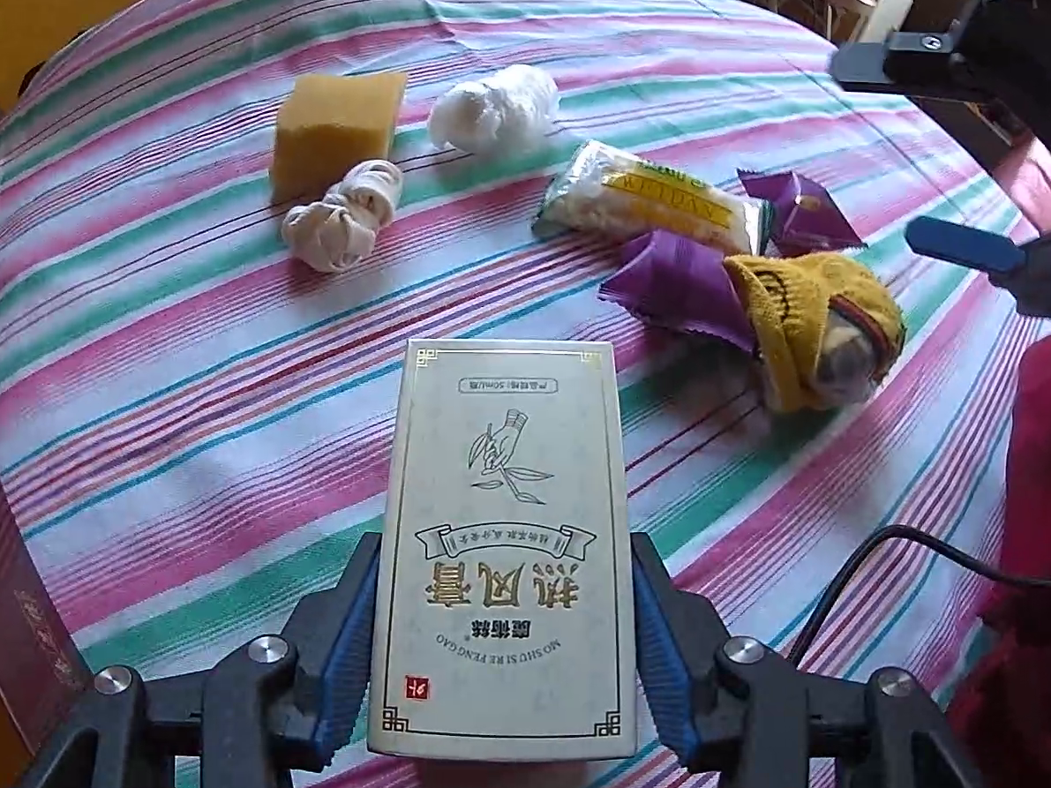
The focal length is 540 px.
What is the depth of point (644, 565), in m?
0.099
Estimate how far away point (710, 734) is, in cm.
6.0
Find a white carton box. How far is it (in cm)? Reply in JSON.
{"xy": [506, 543], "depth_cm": 9.8}
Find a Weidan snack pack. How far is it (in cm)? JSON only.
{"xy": [651, 206], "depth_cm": 21.6}
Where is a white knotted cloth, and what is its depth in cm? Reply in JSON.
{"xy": [343, 218], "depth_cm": 18.8}
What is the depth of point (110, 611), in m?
0.128
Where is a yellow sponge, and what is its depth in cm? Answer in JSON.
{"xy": [338, 134], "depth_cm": 20.6}
